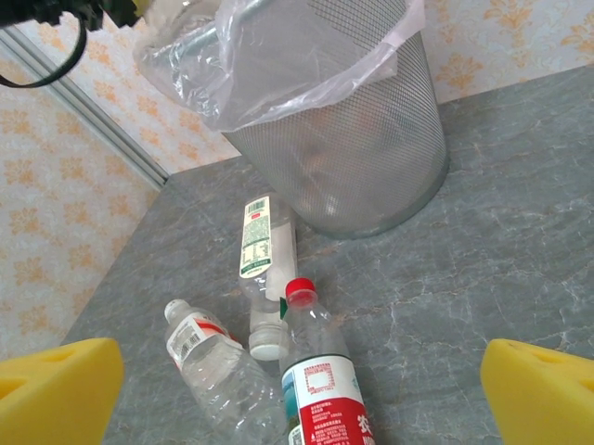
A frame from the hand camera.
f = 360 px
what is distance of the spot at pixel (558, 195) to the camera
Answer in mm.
344 mm
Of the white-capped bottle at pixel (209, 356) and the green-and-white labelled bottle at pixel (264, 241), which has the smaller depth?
The white-capped bottle
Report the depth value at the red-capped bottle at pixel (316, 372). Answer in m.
0.293 m
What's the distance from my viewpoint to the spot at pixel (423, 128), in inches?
14.8 in
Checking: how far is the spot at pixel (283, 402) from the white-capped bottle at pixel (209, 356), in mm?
90 mm
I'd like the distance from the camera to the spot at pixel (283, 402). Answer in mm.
322 mm
